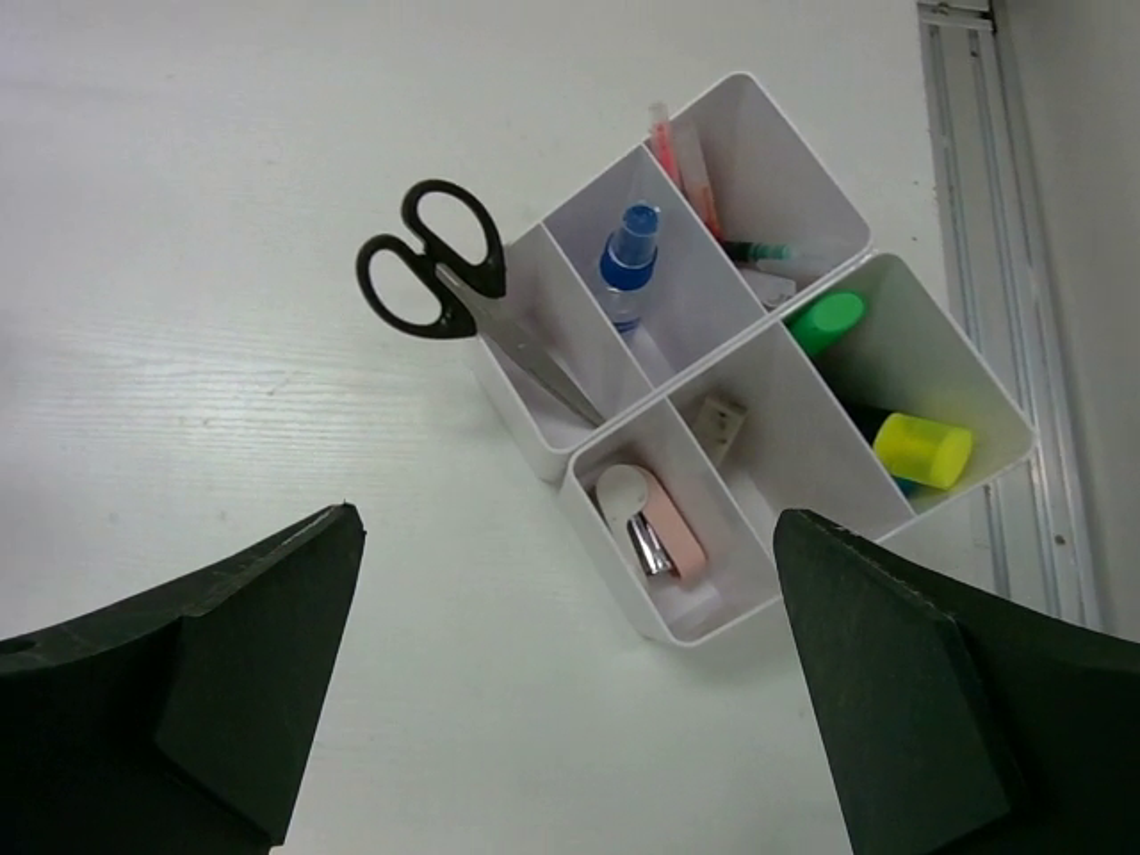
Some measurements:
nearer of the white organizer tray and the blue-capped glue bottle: The blue-capped glue bottle
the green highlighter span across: 0.017 m
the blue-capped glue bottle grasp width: 0.021 m
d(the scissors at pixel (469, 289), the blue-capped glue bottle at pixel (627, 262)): 0.071 m
